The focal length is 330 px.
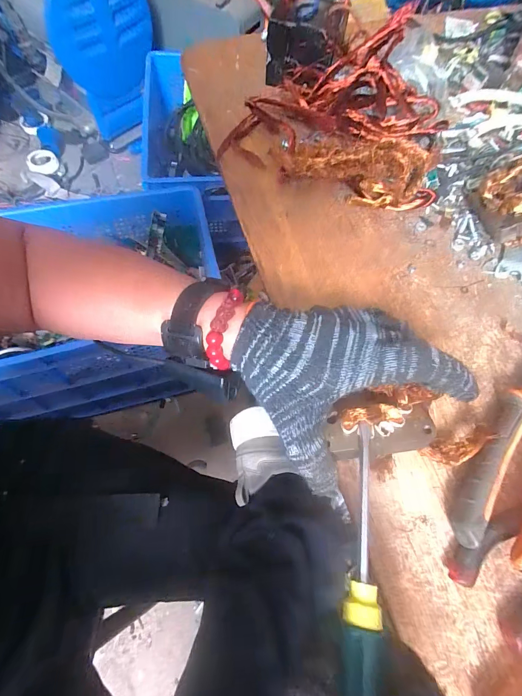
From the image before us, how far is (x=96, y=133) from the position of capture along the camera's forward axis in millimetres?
1292

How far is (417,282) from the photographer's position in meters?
0.323

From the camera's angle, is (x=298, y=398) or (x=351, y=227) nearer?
(x=298, y=398)

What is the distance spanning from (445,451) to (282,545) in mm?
196

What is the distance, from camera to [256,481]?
1.243ft

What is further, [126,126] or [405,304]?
[126,126]

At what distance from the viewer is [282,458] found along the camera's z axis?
0.386 m

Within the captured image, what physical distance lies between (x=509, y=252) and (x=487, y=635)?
325 millimetres

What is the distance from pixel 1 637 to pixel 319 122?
589 millimetres

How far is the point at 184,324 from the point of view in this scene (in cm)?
24.7

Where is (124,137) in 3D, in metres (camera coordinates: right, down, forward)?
(-0.563, -0.869, 1.361)

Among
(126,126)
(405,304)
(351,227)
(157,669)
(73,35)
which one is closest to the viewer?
(405,304)

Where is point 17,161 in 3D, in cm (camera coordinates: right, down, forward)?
(-92.0, -70.5, 124.1)

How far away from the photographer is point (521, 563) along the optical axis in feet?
0.672

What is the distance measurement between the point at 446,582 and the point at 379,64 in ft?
1.659

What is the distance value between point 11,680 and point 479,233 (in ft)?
1.947

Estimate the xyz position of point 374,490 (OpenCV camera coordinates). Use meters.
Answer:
(0.085, 0.107, 0.248)

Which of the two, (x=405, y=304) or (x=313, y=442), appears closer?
(x=313, y=442)

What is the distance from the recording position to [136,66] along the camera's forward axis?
3.698ft

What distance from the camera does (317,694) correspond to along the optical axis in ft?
0.476

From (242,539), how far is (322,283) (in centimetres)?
27.8

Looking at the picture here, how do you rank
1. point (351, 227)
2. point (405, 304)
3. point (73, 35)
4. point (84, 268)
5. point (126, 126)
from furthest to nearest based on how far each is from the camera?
1. point (126, 126)
2. point (73, 35)
3. point (351, 227)
4. point (405, 304)
5. point (84, 268)

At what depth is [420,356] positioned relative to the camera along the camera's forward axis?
209mm
